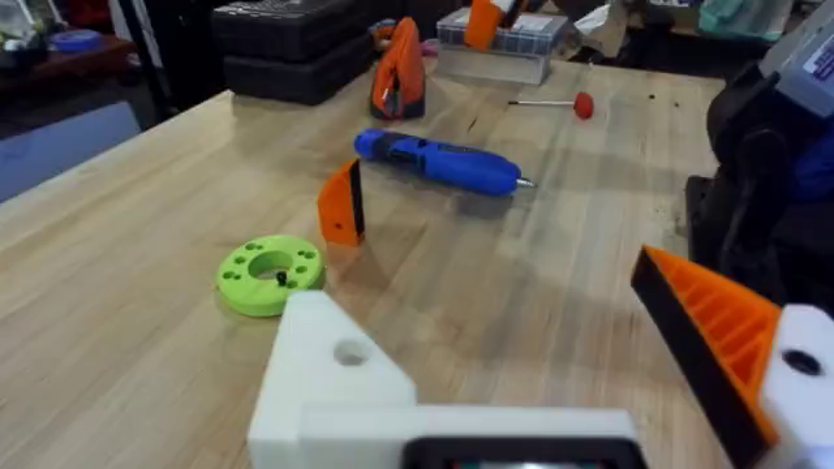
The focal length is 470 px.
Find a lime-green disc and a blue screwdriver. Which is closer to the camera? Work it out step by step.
Lime-green disc: at (253, 292), depth ≈ 38.4 cm
Blue screwdriver: at (471, 168), depth ≈ 51.0 cm
Depths: 38.4 < 51.0
Closer: lime-green disc
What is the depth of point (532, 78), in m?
0.797
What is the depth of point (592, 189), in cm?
54.1
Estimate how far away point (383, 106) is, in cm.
66.2
